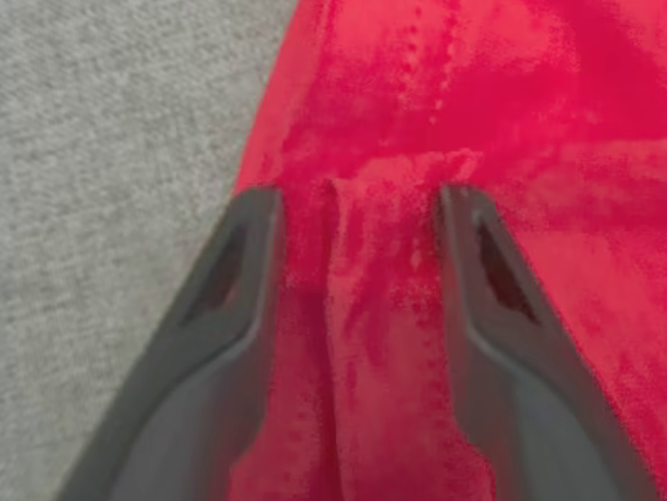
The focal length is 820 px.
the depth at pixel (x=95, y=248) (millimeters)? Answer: ~110 mm
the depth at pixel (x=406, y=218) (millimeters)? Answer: ~105 mm
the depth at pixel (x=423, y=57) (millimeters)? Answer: ~103 mm
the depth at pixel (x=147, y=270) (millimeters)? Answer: ~109 mm
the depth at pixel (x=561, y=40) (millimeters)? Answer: ~106 mm
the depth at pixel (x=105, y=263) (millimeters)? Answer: ~109 mm
